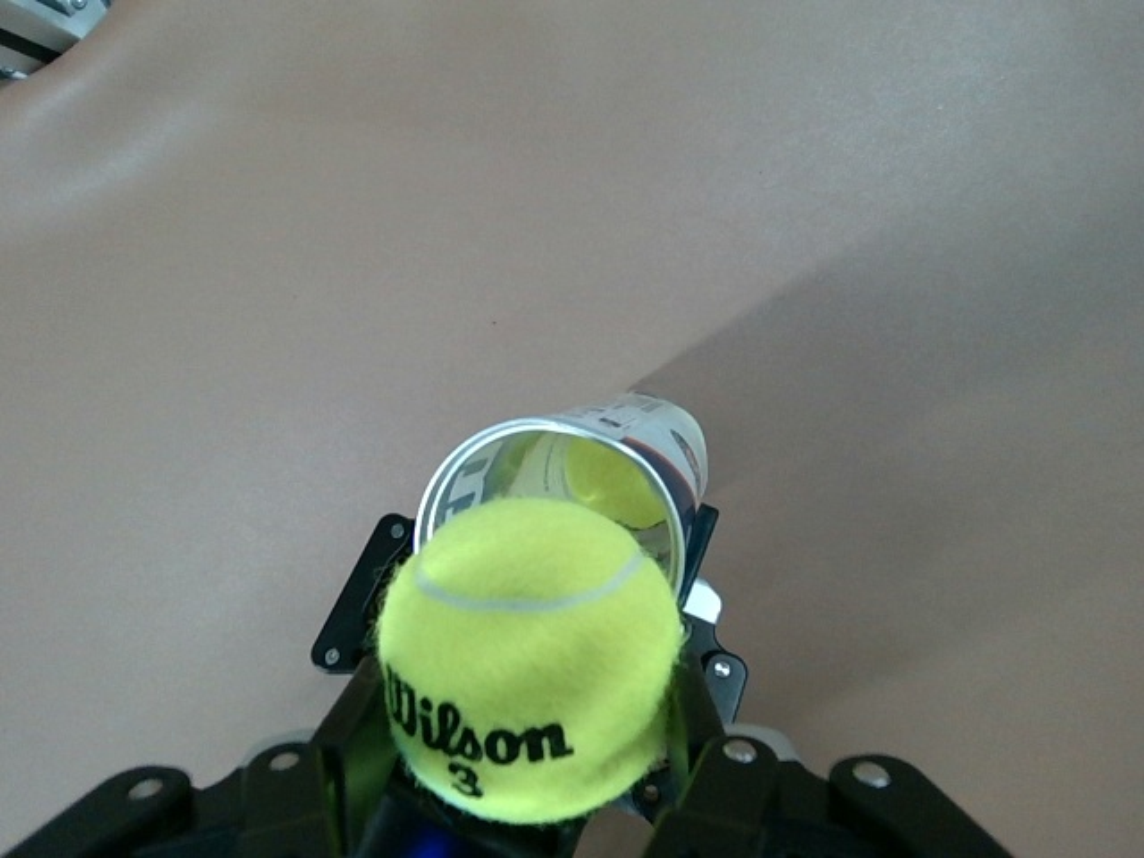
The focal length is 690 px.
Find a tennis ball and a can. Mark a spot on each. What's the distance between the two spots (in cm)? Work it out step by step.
Tennis ball: pixel (529, 635), depth ≈ 12.4 cm
Can: pixel (494, 456), depth ≈ 20.5 cm
Gap across the image ≈ 3.3 cm
Depth gap = 20.5 - 12.4 = 8.1 cm
Distance = sqrt(gap across the image^2 + depth gap^2) = sqrt(3.3^2 + 8.1^2) = 8.7 cm
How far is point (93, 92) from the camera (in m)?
0.40
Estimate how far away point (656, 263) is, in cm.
36.9
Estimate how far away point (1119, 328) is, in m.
0.34
